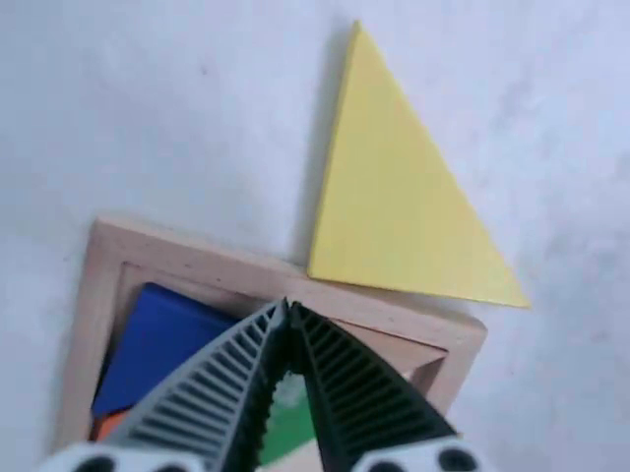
Determine whether the yellow triangle at pixel x=404, y=197 or the point at x=370, y=375 is closer to the camera. point at x=370, y=375
Determine whether the point at x=224, y=163 or the point at x=212, y=447 is closer to the camera. point at x=212, y=447
What depth does the camera see the point at x=111, y=133 at in centimeters? Leave out the unit. 11.6
